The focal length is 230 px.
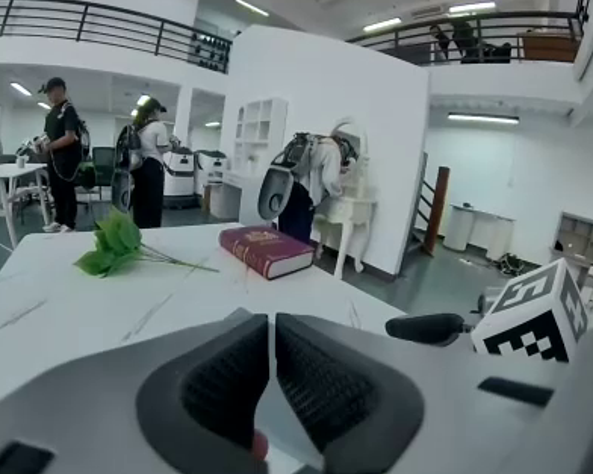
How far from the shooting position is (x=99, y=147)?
2.71m

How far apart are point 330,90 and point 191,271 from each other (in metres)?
2.77

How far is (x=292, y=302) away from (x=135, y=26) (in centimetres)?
502.3

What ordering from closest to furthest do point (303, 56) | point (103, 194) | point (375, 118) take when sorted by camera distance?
point (375, 118) < point (303, 56) < point (103, 194)

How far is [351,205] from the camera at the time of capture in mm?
2097

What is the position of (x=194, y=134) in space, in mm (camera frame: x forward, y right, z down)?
(4699, -2397, -2398)

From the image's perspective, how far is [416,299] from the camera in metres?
2.16

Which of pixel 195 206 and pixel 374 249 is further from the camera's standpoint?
pixel 195 206

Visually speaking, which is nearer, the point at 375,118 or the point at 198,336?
the point at 198,336

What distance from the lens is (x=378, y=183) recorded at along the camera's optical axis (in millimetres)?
2348

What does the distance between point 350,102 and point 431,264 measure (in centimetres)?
244.4

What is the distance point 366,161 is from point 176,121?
3529mm

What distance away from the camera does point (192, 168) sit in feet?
11.41

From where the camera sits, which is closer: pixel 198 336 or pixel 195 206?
pixel 198 336

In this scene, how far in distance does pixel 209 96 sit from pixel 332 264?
4.08 metres

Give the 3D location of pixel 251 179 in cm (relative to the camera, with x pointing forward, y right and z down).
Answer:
(291.8, -58.8, -75.9)

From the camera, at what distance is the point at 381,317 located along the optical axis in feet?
1.44

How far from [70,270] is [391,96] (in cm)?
270.4

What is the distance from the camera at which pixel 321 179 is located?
74.52 inches

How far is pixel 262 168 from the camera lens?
3.20 metres

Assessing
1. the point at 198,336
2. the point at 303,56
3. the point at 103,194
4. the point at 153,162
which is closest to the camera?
the point at 198,336

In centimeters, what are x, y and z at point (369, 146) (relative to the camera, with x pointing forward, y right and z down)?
(231.2, 81.0, -95.8)

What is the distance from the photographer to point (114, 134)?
395.6 centimetres
